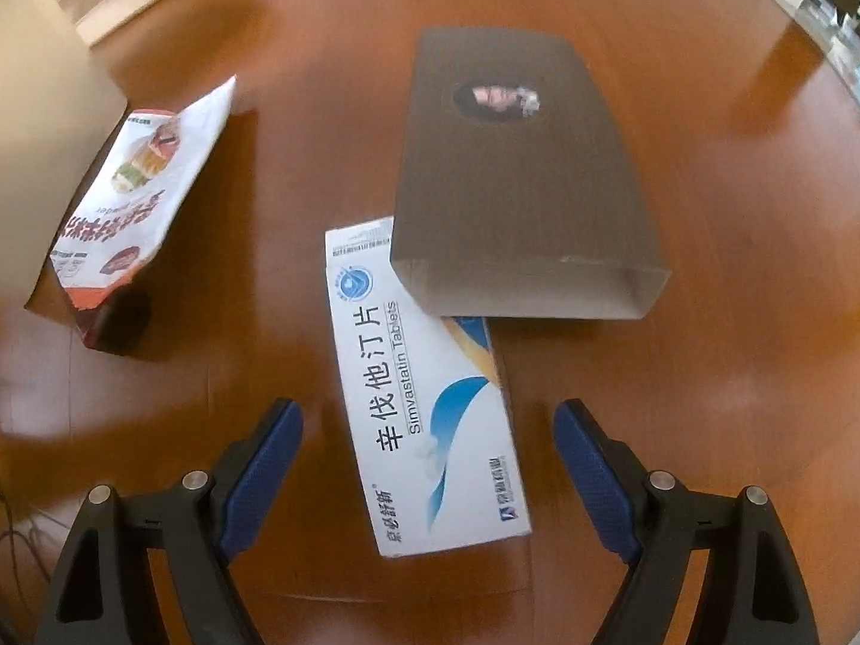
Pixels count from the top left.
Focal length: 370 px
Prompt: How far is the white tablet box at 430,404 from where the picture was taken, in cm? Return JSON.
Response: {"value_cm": 11.6}

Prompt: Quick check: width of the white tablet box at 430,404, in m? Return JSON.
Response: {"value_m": 0.051}

